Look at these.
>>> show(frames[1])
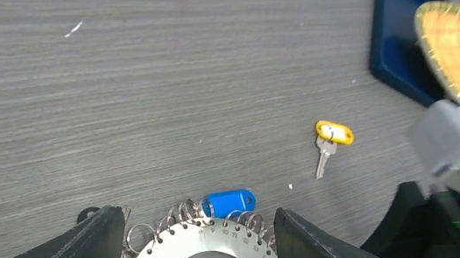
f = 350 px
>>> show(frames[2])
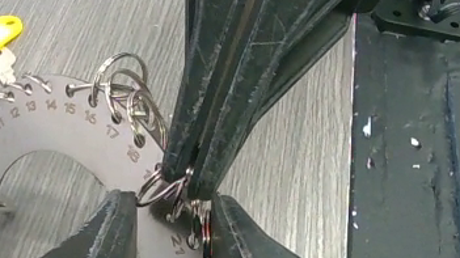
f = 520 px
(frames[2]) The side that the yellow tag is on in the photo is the left.
